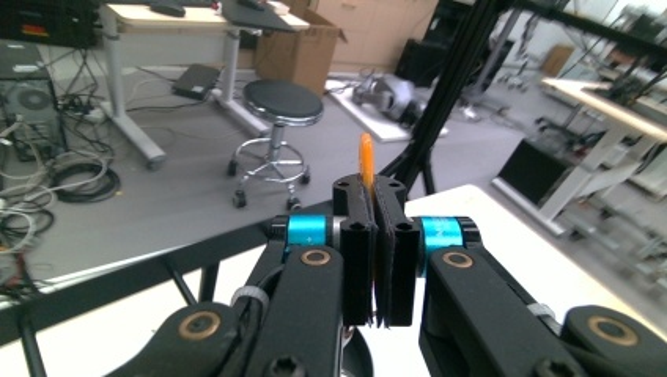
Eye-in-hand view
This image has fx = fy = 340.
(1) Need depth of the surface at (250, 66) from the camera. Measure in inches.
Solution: 106.8 in
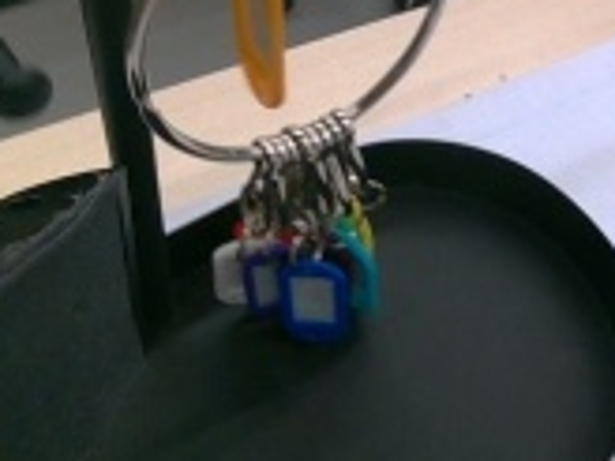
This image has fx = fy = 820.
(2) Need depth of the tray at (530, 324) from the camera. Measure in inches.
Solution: 12.3 in
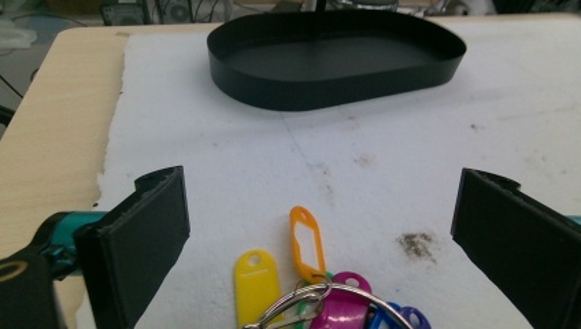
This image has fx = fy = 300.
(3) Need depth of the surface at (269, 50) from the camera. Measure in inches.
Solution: 13.7 in
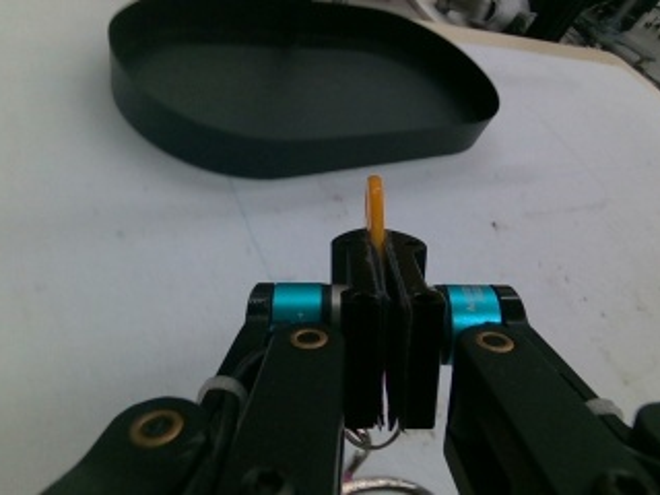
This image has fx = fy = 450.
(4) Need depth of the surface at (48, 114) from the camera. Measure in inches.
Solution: 9.2 in
